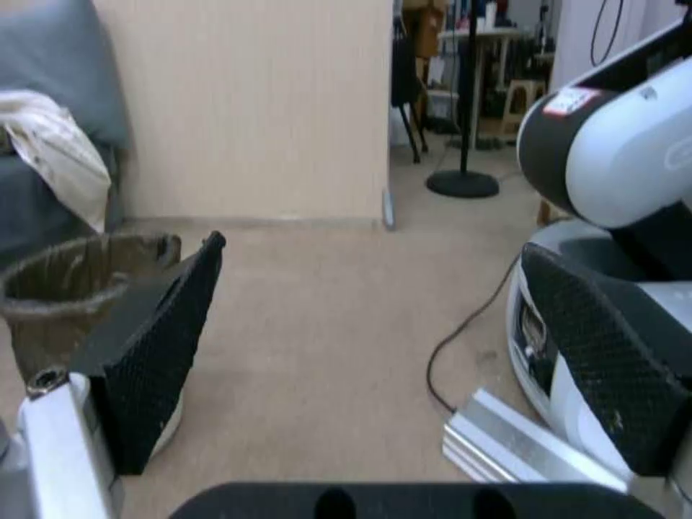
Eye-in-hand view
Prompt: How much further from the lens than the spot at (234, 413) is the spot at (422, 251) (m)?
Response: 0.61 meters

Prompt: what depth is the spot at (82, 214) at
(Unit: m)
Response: 1.22 meters

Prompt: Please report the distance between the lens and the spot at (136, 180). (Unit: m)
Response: 1.51 meters

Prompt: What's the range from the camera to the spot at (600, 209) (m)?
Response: 0.46 meters

